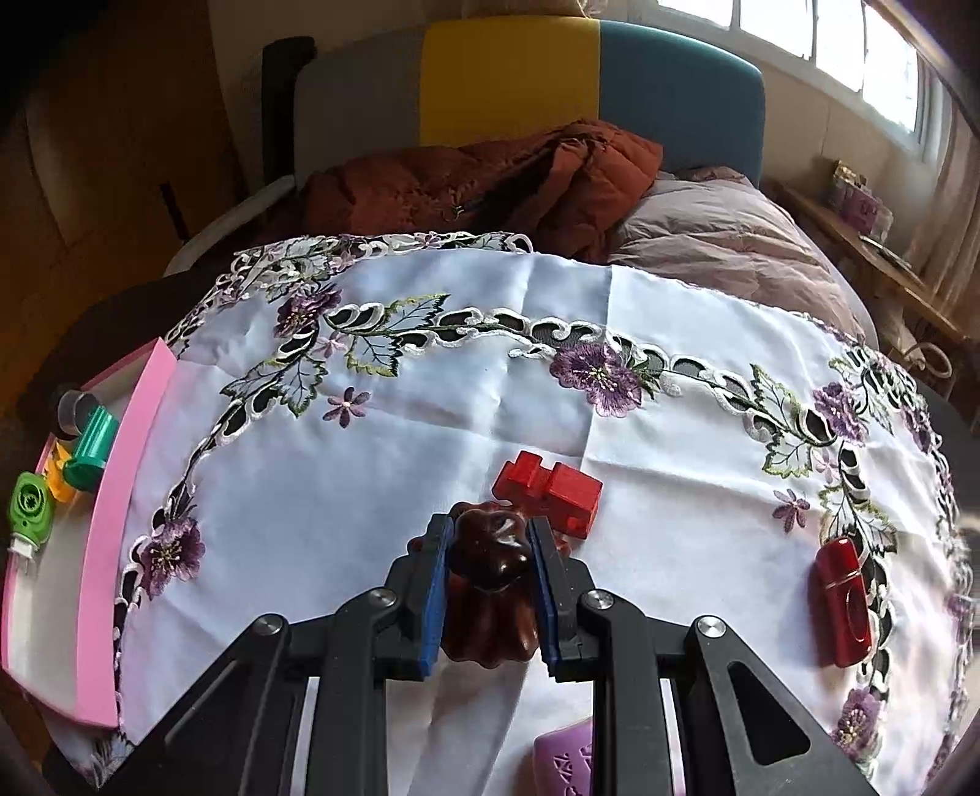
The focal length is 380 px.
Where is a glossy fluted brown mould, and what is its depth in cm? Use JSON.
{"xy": [488, 626], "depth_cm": 11.0}
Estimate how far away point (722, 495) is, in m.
0.17
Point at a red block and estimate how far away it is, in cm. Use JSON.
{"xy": [563, 493], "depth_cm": 14.3}
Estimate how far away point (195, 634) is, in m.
0.12
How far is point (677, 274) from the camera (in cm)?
36.2
